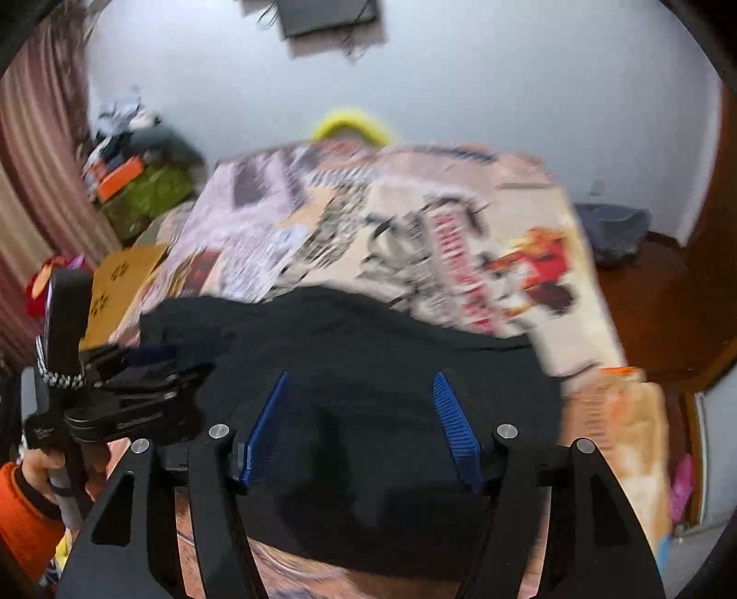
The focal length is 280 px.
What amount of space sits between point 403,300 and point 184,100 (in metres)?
1.643

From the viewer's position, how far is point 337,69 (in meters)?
0.888

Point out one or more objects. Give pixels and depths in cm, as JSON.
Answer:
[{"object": "black garment", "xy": [358, 349], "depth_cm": 25.1}]

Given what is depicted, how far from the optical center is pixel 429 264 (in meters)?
0.376

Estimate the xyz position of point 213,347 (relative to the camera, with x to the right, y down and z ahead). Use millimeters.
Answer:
(-157, 45, 272)

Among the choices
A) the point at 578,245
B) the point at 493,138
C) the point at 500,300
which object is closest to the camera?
the point at 500,300

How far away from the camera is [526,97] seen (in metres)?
0.784

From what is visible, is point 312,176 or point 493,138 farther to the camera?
point 493,138

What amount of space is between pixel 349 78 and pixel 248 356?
119.0 cm

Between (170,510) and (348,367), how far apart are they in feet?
0.622

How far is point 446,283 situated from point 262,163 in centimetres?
46.2

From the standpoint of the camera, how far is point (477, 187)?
440 millimetres

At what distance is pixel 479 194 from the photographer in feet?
1.425

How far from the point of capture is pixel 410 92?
3.025 ft

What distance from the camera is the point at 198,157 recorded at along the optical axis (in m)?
1.255

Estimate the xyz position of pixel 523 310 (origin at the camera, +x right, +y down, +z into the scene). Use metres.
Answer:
(0.203, 0.007, 0.314)

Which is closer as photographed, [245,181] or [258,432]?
[258,432]

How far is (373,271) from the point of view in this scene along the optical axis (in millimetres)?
355
